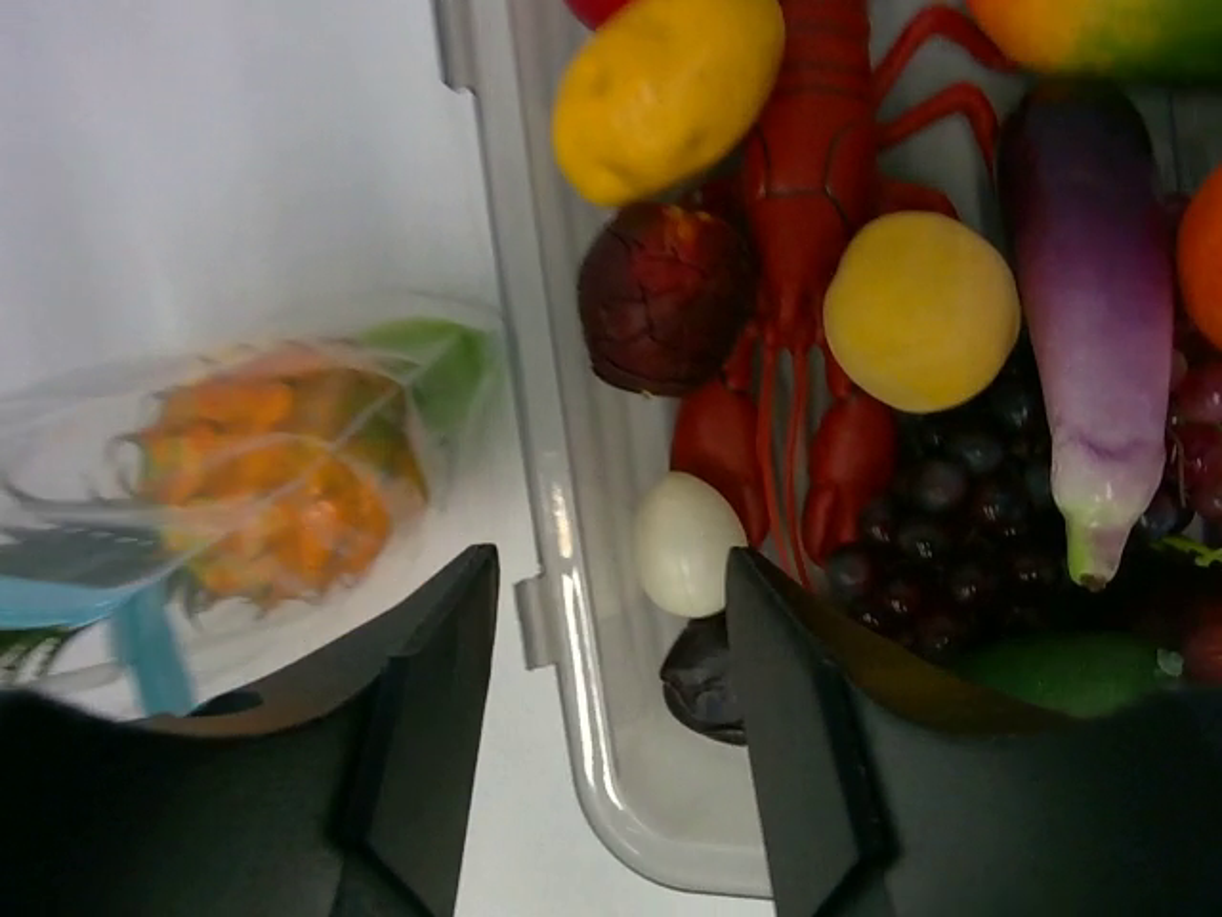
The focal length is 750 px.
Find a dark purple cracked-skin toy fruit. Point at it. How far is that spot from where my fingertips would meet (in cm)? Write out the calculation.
Where the fingertips would meet: at (609, 564), depth ≈ 14.9 cm
Dark purple cracked-skin toy fruit: at (669, 272), depth ≈ 25.3 cm
Forward = object depth − fingertip depth = 25.3 − 14.9 = 10.4 cm
Right of the fingertips ≈ 1.9 cm
Down from the fingertips ≈ -8.5 cm
Distance = √(forward² + right² + down²) = √(10.4² + 1.9² + (-8.5)²) = 13.6 cm
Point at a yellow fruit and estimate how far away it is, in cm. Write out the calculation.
Location: (923, 316)
Opposite edges: (842, 260), (1001, 366)
Span in pixels = √((1001 − 842)² + (366 − 260)²) = 191 px
Physical span ≈ 6.2 cm
Depth = focal length × physical span / span in pixels = 750 × 6.2 / 191 = 24.3 cm
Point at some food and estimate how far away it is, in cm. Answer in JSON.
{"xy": [1075, 172], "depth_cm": 23.5}
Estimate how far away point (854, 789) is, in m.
0.073
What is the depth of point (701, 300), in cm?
25.7
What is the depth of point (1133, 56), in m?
0.241
